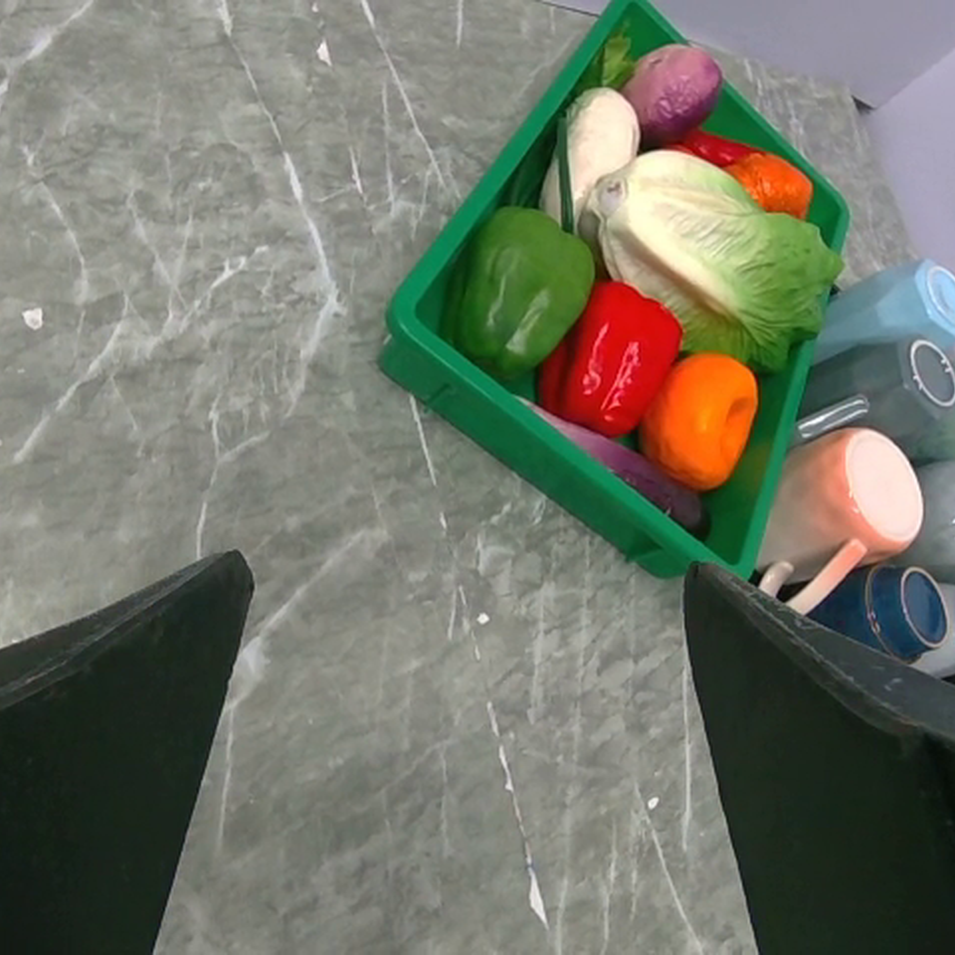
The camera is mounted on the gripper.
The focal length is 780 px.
Check the distance from my fingertips to the blue cup seen at (886,607).
=> approximately 15.9 in
Left or right: which way must the jaws travel to line up with the mug seen at (846,508)?
=> right
What is the distance between the camera and the mug seen at (846,508)?
=> approximately 18.0 in
